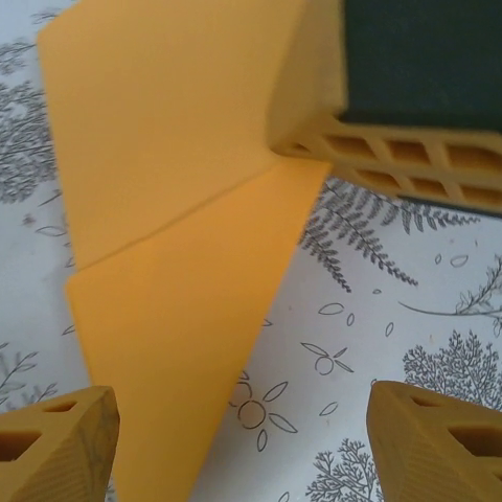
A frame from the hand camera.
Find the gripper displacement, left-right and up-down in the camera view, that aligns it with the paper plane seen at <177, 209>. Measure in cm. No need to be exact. left by 2 / up by 3
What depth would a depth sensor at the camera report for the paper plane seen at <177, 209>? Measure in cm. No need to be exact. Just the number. 12
